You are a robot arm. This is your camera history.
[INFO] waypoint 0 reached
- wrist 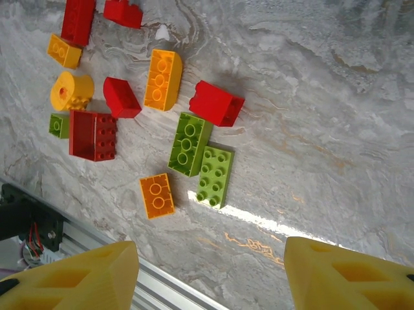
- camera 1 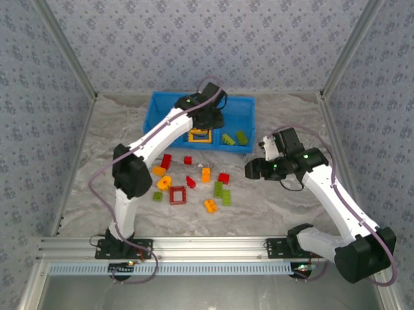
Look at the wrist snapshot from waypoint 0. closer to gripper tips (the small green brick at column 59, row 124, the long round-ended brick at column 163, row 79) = the long round-ended brick
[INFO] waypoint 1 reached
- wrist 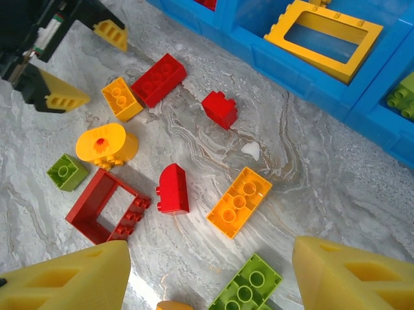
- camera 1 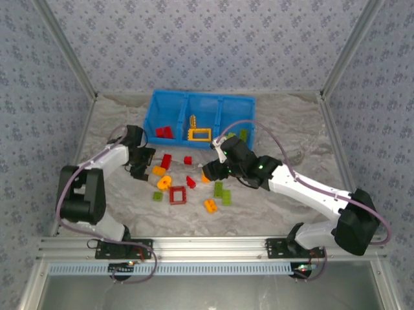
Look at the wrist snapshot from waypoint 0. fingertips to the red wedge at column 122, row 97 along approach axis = 0.236 m
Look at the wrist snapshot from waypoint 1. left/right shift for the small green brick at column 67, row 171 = 0.168 m to the left
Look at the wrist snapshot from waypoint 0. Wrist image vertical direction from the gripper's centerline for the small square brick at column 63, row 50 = up
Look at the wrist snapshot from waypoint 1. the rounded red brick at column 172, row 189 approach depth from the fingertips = 0.140 m
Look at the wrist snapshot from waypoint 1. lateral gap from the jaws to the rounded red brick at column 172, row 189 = 0.035 m to the left
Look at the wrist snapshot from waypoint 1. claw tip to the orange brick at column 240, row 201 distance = 0.149 m
